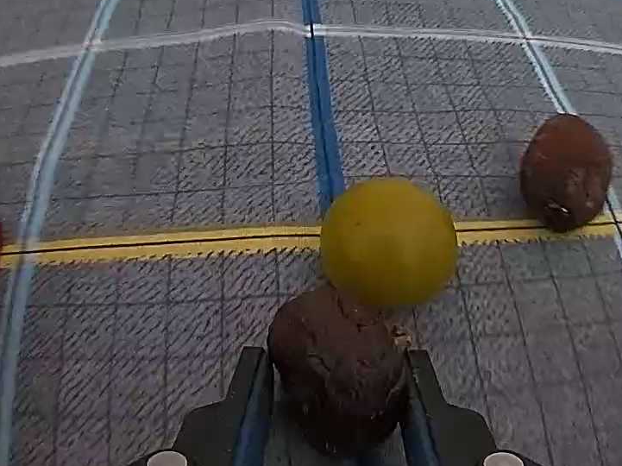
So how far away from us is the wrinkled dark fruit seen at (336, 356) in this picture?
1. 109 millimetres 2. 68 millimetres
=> 1
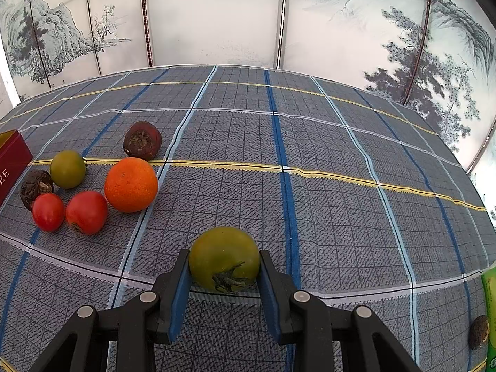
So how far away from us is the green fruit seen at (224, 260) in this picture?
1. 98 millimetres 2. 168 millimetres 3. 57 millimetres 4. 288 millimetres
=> 1
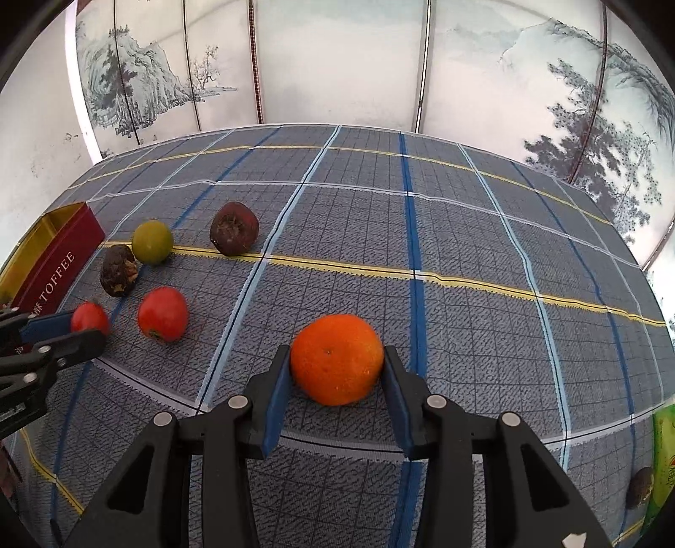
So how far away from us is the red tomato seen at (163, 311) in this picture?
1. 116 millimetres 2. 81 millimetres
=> 1
